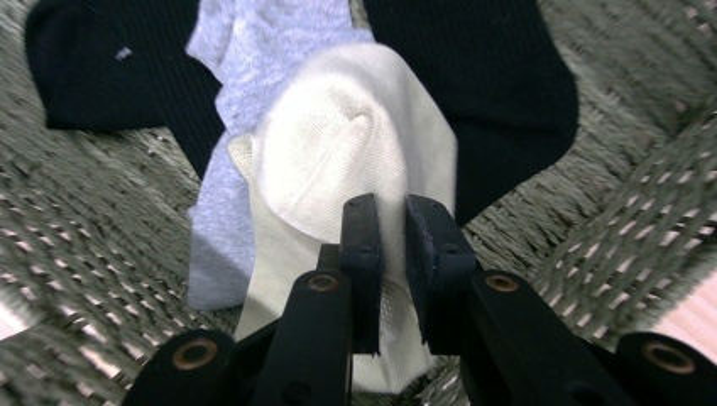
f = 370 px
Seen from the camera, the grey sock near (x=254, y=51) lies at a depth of 6.1 inches.
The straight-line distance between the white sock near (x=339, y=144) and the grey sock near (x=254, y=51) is 3.0 inches.
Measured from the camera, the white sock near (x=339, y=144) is 4.3 inches away.
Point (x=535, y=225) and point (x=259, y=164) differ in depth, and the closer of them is point (x=259, y=164).
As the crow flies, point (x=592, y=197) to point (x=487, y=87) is 2.9 inches.
